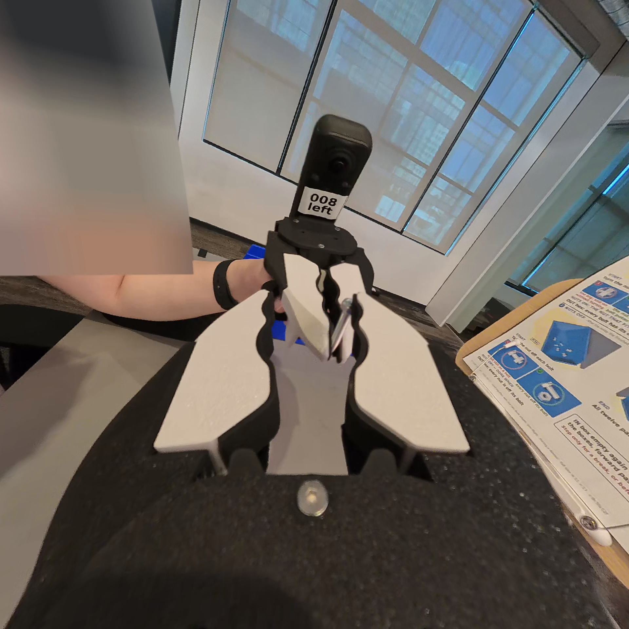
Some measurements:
what is distance of the bolt located at 341,326 to the camera
Give it in millimetres.
Answer:
152
Is the spot at 277,188 less than 1100 mm away from where the picture was taken? (yes/no)
Answer:
No.
What's the depth of the spot at 249,275 in this frame? Give it in millimetres.
Answer:
305
From the camera, how far is the spot at 586,348? Give it in millimetres.
Answer:
352
Between the spot at 277,188 and the bolt located at 341,326, how far is it? Give it in millimetres.
Answer:
2802
what is distance between the spot at 586,348 and the spot at 592,539
Give it in millimetres.
Answer:
217
